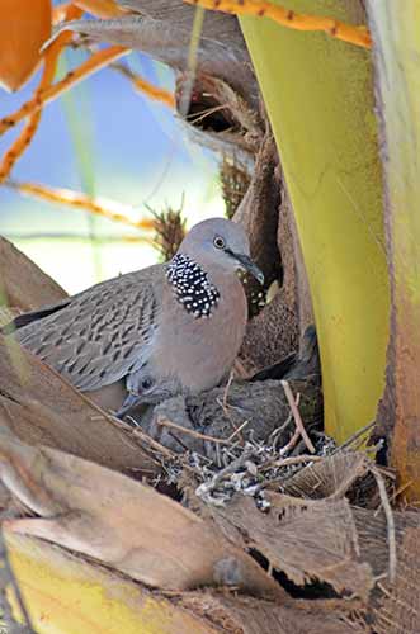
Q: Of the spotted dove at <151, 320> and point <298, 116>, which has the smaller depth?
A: Point <298, 116>.
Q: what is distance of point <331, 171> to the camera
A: About 117.3 cm.
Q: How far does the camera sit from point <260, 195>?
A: About 153.8 cm.
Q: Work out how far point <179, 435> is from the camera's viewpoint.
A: About 136.6 cm.
